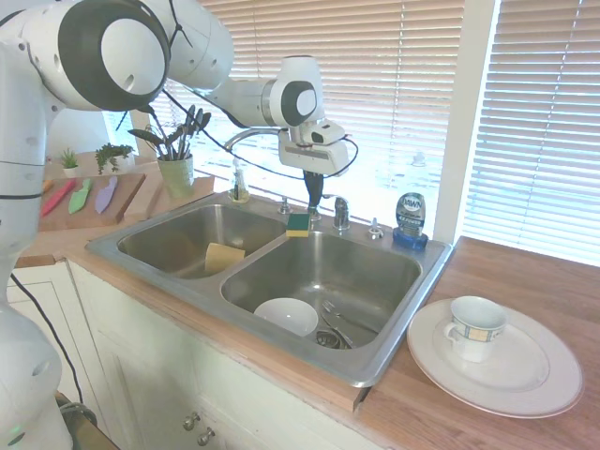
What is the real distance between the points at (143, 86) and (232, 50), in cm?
20.8
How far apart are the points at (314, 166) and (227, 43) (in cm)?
37.8
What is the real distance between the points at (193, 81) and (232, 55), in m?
0.071
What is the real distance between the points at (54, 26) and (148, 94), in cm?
9.4
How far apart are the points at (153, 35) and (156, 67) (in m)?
0.031
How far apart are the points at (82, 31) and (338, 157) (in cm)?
54.3
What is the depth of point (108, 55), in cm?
34.1
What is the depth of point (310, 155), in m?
0.850
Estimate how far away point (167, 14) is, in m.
0.439
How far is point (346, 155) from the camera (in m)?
0.809
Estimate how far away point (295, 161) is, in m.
0.894
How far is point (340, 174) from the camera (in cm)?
81.2
